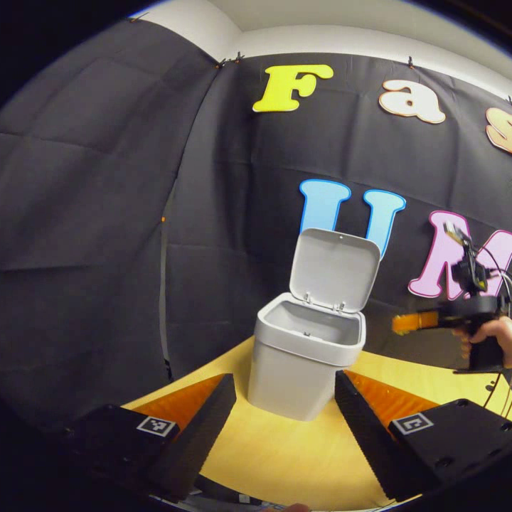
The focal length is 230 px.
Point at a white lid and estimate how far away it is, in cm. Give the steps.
Pixel: (337, 257)
Edge pixels: (294, 260), (374, 279)
Apparent span = sqrt((374 - 294)^2 + (279 - 260)^2) = 82 px
Real span: about 19.4 cm
Depth = focal length * real span / apparent span = 230 * 19.4 / 82 = 54.4 cm
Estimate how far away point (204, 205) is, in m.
0.768
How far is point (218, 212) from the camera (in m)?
0.797
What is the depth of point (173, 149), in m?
0.651
